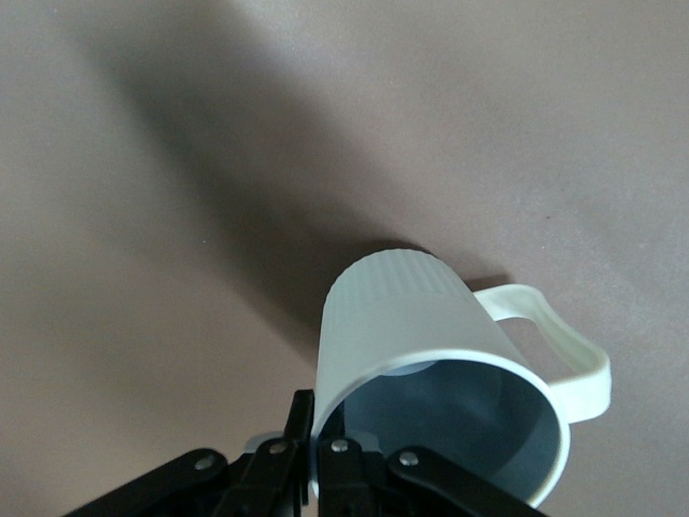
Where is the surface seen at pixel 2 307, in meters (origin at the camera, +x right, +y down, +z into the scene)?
(-0.234, 0.032, 0.280)

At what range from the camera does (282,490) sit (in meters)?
0.095

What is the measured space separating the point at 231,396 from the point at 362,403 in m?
0.101

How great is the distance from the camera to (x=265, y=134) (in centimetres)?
22.2

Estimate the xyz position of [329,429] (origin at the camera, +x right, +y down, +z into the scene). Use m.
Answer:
(-0.005, 0.053, 0.130)

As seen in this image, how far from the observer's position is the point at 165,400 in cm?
27.1

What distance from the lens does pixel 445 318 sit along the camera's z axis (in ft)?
0.453

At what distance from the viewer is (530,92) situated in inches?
7.87

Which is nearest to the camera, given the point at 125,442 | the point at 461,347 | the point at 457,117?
the point at 461,347

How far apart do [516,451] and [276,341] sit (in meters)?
0.143

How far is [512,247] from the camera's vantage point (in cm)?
21.6

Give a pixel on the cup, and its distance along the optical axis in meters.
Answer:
[415, 319], 0.138 meters

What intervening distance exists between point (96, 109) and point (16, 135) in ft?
0.186

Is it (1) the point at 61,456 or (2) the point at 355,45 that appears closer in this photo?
(2) the point at 355,45

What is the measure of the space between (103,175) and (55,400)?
0.542 ft

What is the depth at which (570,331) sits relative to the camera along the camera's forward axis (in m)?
0.198

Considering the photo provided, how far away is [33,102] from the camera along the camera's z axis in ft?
0.785

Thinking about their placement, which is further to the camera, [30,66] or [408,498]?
[30,66]
